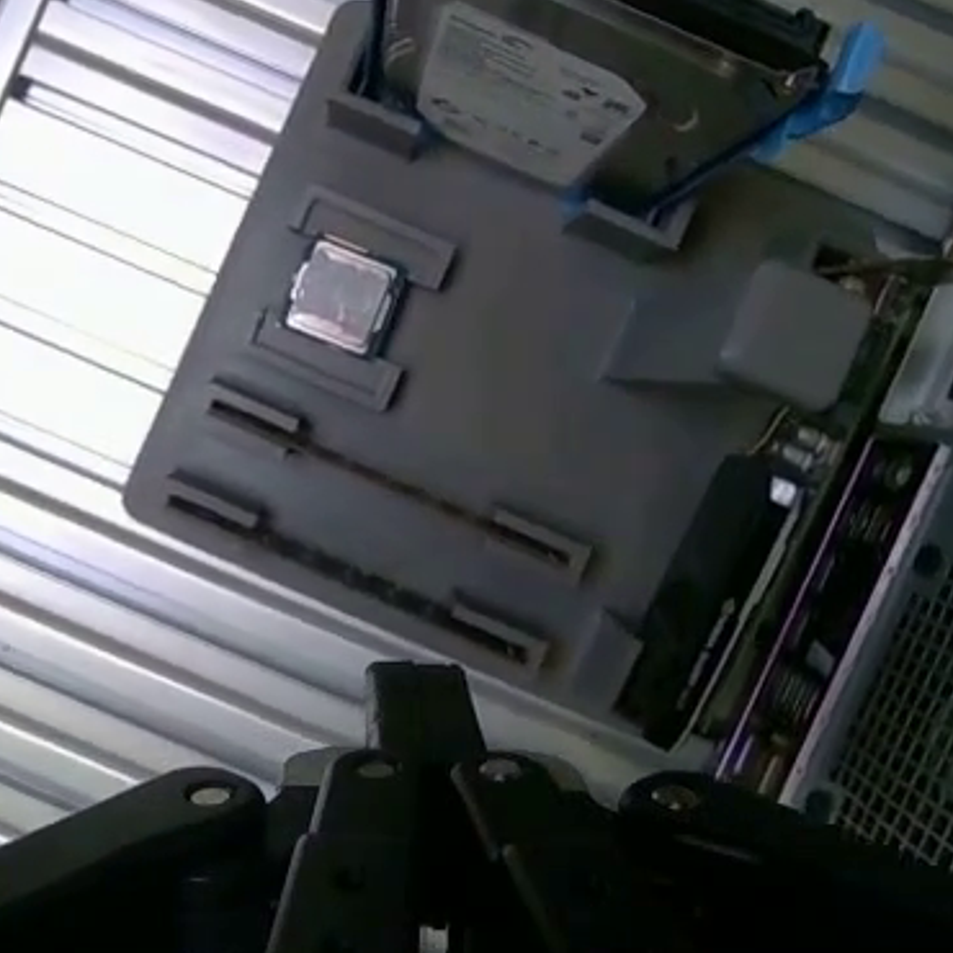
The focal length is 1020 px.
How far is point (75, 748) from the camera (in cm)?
37.8
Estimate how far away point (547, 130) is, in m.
0.307
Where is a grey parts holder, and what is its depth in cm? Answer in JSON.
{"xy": [454, 485], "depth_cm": 36.9}
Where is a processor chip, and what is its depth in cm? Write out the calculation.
Location: (346, 292)
Endpoints: (294, 277), (389, 315)
Apparent span = sqrt((389 - 294)^2 + (315 - 277)^2) = 102 px
Physical span ≈ 3.6 cm
Depth = focal length * physical span / apparent span = 1020 * 3.6 / 102 = 36.0 cm
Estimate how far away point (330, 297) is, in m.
0.357
